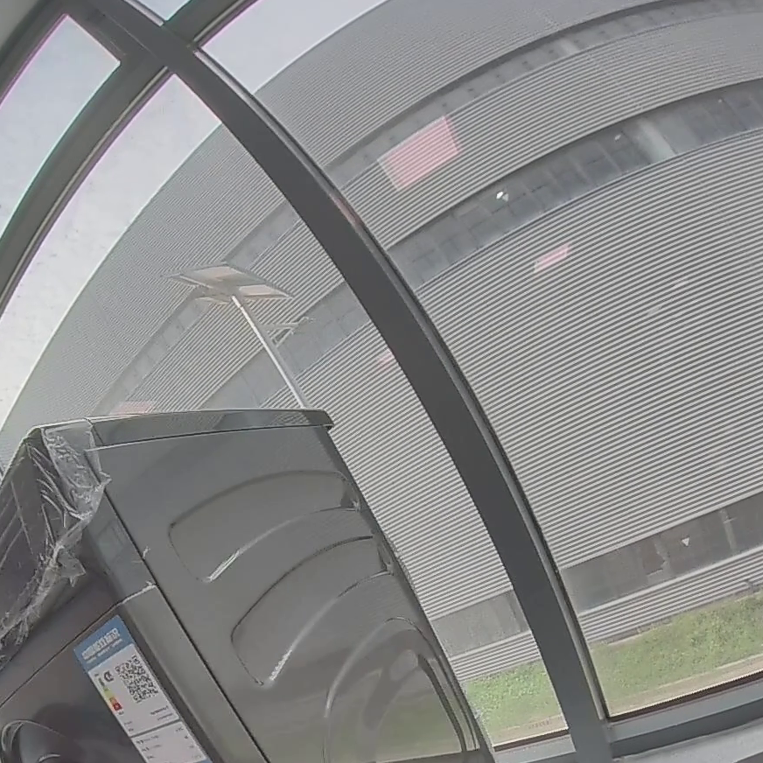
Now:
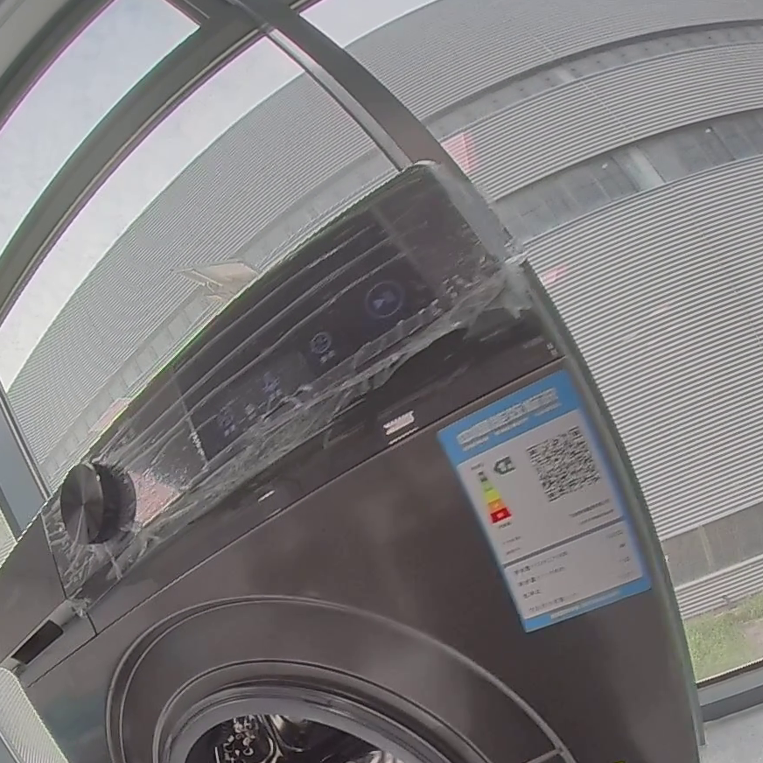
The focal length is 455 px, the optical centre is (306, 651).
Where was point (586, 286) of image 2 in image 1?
[489, 311]
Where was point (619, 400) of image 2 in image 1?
[527, 430]
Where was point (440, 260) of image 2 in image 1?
[33, 537]
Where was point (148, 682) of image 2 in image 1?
[19, 756]
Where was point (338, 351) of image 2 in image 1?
[13, 594]
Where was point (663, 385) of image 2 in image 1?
[575, 410]
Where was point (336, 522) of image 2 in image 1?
[53, 692]
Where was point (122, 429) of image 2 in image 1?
out of view
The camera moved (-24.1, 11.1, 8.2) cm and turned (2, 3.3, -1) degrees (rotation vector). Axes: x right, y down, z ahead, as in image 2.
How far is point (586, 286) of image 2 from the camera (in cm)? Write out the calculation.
In image 1: (489, 311)
Lens distortion: too large to triangulate
Estimated depth: about 65.6 cm
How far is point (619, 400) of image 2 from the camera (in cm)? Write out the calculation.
In image 1: (527, 430)
Lens distortion: too large to triangulate
Estimated depth: about 72.6 cm
